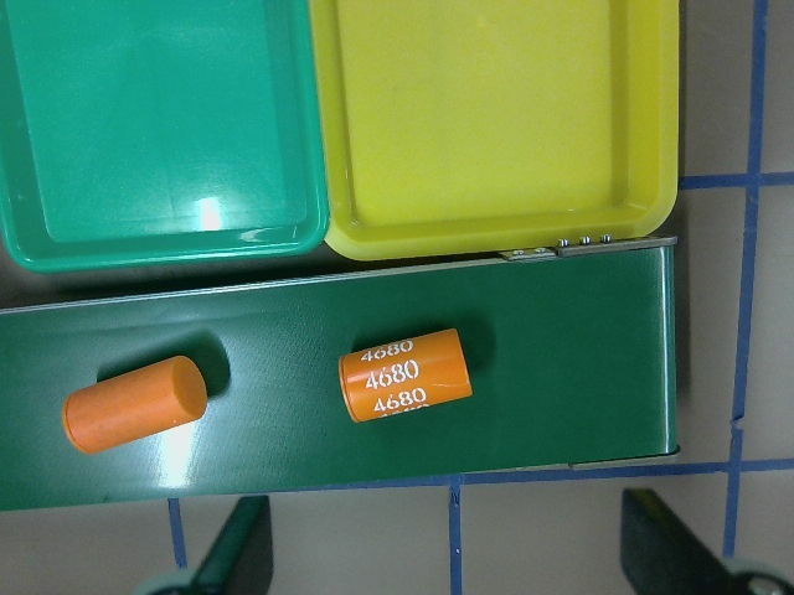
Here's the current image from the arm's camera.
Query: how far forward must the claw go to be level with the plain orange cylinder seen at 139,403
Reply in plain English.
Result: The gripper's remaining advance to be level with the plain orange cylinder seen at 139,403 is 219 millimeters.
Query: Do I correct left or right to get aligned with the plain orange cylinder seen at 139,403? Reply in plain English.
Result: Relative to the gripper, the plain orange cylinder seen at 139,403 is on the left.
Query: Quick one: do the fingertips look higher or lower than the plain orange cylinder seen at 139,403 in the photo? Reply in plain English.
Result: In the photo, the fingertips appear lower than the plain orange cylinder seen at 139,403.
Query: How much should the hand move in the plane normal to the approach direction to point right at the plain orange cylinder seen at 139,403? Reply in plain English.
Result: In the gripper frame, pointing the fingers straight at the plain orange cylinder seen at 139,403 calls for a shift of 185 millimeters left and 32 millimeters down.
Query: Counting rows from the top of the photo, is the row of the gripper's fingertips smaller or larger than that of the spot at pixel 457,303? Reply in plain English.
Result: The row number is larger for the gripper's fingertips.
